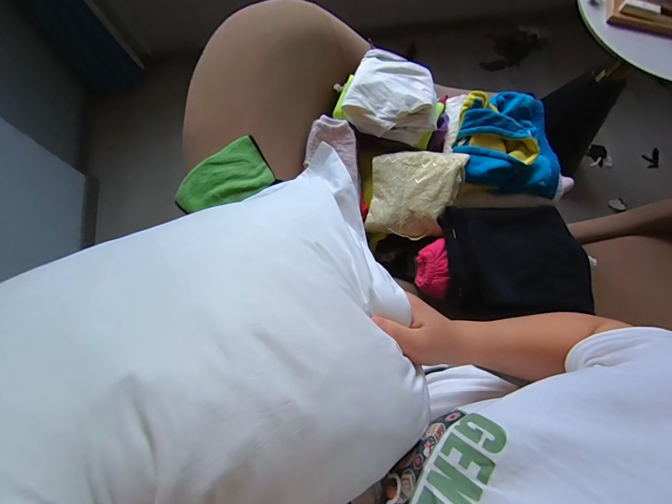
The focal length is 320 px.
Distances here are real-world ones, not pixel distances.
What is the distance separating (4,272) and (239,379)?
1.361 metres

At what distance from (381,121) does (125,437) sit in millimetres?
764

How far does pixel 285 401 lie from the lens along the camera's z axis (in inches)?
8.37

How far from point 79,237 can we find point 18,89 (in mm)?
562

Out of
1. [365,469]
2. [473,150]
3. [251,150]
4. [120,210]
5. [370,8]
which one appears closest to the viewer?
[365,469]

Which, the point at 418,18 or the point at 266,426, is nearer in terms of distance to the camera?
the point at 266,426

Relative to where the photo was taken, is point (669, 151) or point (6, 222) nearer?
point (6, 222)

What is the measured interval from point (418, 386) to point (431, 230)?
54.6 centimetres

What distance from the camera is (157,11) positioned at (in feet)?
4.788

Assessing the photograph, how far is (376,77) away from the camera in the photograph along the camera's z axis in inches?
30.89

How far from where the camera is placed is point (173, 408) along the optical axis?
0.191 m

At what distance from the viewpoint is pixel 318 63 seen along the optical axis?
2.732 feet

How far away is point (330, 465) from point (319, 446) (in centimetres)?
1.5

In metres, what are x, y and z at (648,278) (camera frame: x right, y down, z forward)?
(0.956, 0.080, 0.985)

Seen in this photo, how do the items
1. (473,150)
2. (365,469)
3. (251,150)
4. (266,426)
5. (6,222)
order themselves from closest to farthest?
(266,426), (365,469), (251,150), (473,150), (6,222)

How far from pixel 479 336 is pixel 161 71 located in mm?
1893

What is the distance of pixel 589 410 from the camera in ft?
0.675

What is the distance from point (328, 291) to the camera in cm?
27.2

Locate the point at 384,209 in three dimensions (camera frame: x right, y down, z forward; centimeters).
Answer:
(12.0, -10.5, 79.5)

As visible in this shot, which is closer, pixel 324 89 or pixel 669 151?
pixel 324 89

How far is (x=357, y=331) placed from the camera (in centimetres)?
25.8

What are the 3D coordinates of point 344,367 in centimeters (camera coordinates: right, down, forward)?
(0.6, 8.6, 24.0)

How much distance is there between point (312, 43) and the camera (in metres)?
0.802
